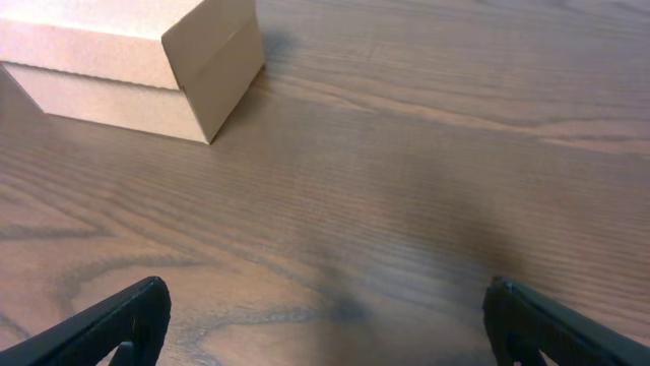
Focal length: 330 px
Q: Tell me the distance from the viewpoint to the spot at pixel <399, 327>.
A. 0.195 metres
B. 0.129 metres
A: A
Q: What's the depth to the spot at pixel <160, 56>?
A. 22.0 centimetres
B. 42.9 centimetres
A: A
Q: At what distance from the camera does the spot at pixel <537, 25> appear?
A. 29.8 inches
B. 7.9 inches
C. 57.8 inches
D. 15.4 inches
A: D
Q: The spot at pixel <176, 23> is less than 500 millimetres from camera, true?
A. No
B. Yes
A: B
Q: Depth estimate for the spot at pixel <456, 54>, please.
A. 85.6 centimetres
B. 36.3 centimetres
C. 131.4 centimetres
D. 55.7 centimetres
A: B
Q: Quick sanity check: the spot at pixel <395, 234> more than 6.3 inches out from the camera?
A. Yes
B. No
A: A
